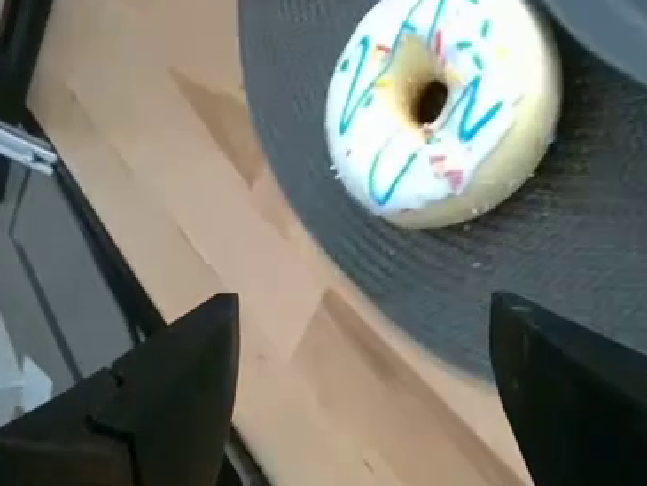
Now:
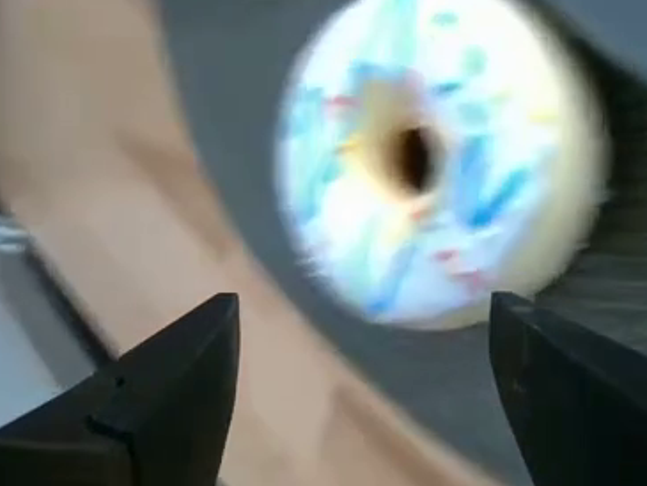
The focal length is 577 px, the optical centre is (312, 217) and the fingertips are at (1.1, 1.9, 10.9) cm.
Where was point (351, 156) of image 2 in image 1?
[384, 90]
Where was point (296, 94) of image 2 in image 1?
[350, 42]
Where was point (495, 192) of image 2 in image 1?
[480, 117]
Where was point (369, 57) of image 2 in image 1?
[409, 19]
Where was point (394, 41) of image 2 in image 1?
[430, 9]
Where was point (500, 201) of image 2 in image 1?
[482, 123]
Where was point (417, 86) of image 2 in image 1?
[441, 42]
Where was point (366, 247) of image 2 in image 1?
[380, 155]
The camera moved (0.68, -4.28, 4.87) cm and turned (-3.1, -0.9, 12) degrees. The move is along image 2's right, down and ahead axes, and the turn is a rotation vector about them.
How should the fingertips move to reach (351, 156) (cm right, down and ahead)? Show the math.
Same point in image 1: (384, 90)
Lens distortion: small
Without the rotation = (384, 90) rotated by (3.1, 0.9, -12) degrees = (363, 43)
Shift in y = 43 − 156 = -113 px
Pixels from centre = 43 − 217 = -174 px
Depth = (focal length × move down − pixels from centre × move ahead) / shift = (577 × (-4.28) − (-174) × 4.87) / (-113) = (-2469.56 − (-847.38)) / (-113) = -1622.18 / (-113) = 14.4 cm
Right of the camera = (x − centre x) × depth / focal length = (351 − 312) × 14.4 / 577 = 1.0 cm
Down from the camera = (y − centre y) × depth / focal length = (156 − 217) × 14.4 / 577 = -1.5 cm
Offset = (right, down, depth) − fingertips = (1.0, -1.5, 14.4) − (1.1, 1.9, 10.9) = (-0.1, -3.4, 3.5) cm
Between the fingers? no
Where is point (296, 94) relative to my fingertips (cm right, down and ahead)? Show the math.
Same point in image 1: (350, 42)
Lens distortion: small
Without the rotation = (350, 42) rotated by (3.1, 0.9, -12) degrees = (319, 2)
Shift in y = 2 − 94 = -92 px
Pixels from centre = 2 − 217 = -215 px
Depth = (focal length × move down − pixels from centre × move ahead) / shift = (577 × (-4.28) − (-215) × 4.87) / (-92) = (-2469.56 − (-1047.05)) / (-92) = -1422.51 / (-92) = 15.5 cm
Right of the camera = (x − centre x) × depth / focal length = (296 − 312) × 15.5 / 577 = -0.4 cm
Down from the camera = (y − centre y) × depth / focal length = (94 − 217) × 15.5 / 577 = -3.3 cm
Offset = (right, down, depth) − fingertips = (-0.4, -3.3, 15.5) − (1.1, 1.9, 10.9) = (-1.5, -5.2, 4.6) cm
Between the fingers? no
